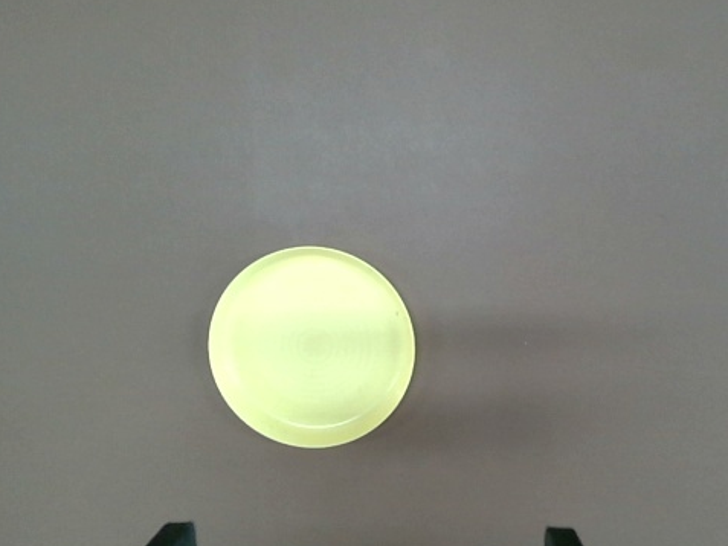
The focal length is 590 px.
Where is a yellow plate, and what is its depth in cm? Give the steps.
Location: (312, 348)
Edge pixels: (208, 346), (415, 346)
Apparent size = 415 - 208 = 207 px
Actual size ≈ 18.8 cm
Distance = focal length * actual size / apparent size = 590 * 18.8 / 207 = 53.6 cm
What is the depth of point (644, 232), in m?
0.54
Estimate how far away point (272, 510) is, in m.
0.57
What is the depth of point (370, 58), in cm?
50.9
